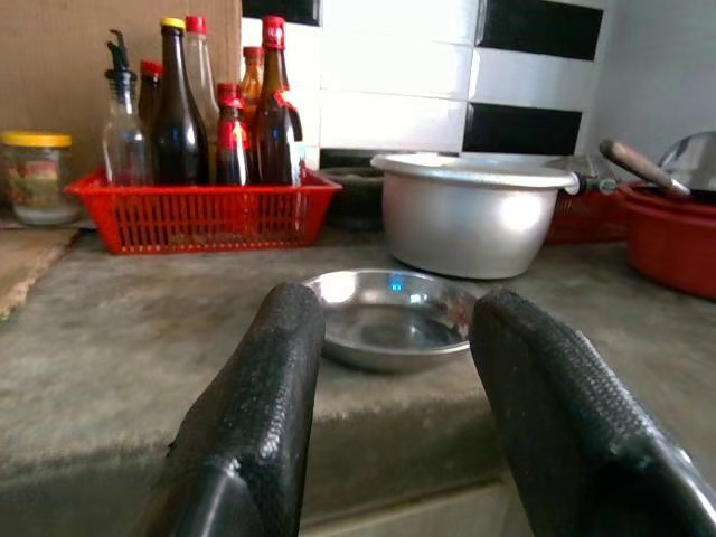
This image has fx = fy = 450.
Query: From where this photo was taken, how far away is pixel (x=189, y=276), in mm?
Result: Estimated at 486 millimetres.
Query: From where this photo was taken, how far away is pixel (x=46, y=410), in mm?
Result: Estimated at 263 millimetres.
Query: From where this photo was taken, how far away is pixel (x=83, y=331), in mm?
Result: Estimated at 356 millimetres.
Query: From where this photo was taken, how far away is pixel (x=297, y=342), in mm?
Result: Estimated at 73 millimetres.
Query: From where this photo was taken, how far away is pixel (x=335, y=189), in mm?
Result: Estimated at 576 millimetres.
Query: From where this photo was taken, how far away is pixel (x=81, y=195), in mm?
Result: Estimated at 482 millimetres.
